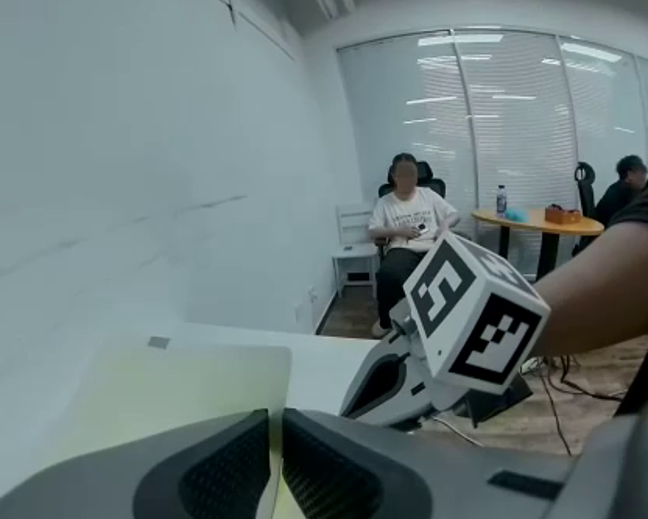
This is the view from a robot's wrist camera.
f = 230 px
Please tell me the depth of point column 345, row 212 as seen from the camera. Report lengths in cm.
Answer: ~244 cm
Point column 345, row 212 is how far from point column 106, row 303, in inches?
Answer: ~88 in
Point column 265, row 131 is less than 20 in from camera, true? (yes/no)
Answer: No
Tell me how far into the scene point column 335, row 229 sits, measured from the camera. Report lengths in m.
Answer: ~2.37 m
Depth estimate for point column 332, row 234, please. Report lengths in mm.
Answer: ~2262 mm
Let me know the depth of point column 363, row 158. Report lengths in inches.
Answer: ~89 in
